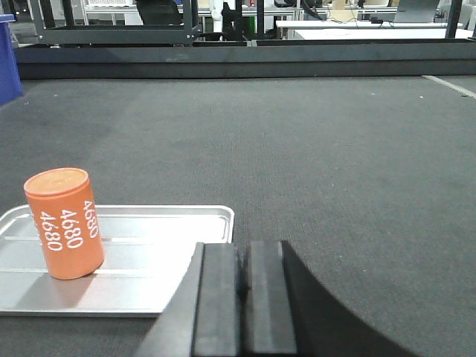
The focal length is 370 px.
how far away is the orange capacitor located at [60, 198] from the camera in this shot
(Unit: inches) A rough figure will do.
11 inches
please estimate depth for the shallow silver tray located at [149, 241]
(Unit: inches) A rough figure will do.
14 inches
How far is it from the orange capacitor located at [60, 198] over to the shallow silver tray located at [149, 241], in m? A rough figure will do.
0.10 metres
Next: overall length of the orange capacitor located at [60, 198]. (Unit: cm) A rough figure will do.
9 centimetres
